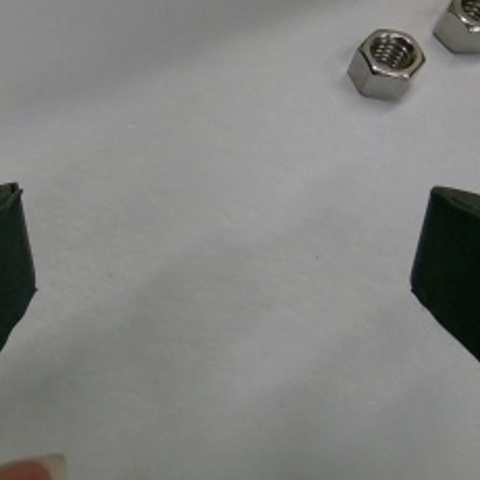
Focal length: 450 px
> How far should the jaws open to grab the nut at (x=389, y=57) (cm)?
2 centimeters.
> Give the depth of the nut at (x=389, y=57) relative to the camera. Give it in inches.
6 inches.
